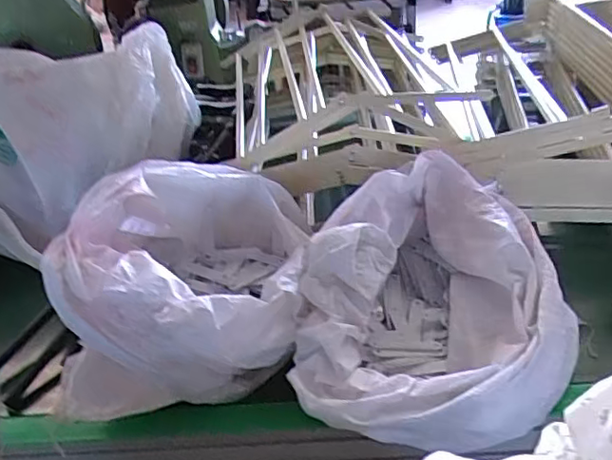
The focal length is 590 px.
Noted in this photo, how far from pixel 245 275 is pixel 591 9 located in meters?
0.92

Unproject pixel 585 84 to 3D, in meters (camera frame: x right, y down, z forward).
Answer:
(0.666, -0.347, 1.404)

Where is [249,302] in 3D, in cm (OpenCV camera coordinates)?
(-6.3, 8.1, 65.9)

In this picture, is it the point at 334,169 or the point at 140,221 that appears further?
the point at 334,169

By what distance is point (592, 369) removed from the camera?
0.71 meters

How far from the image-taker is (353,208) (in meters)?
0.75

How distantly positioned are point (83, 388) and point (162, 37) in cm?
71.5

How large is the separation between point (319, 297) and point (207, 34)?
157.0cm

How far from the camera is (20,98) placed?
101.9 centimetres

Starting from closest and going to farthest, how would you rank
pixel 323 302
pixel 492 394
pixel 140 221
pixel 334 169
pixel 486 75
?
1. pixel 492 394
2. pixel 323 302
3. pixel 140 221
4. pixel 334 169
5. pixel 486 75

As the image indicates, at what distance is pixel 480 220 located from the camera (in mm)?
753

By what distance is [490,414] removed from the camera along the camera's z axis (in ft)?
1.92

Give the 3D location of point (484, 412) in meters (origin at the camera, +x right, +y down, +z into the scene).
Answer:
(0.175, 0.179, 0.581)

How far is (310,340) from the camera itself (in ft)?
2.11

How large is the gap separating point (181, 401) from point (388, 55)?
1.09 metres

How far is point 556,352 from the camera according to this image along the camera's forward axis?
0.63m

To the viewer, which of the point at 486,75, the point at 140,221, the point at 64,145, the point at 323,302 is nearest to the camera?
the point at 323,302

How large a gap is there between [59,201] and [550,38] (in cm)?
113.1

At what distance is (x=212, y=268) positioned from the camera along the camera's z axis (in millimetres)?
864

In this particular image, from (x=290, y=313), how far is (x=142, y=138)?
0.55 metres

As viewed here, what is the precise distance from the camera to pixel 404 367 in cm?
71.6

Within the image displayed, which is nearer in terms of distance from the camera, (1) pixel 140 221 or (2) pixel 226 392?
(2) pixel 226 392

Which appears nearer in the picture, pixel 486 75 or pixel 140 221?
pixel 140 221
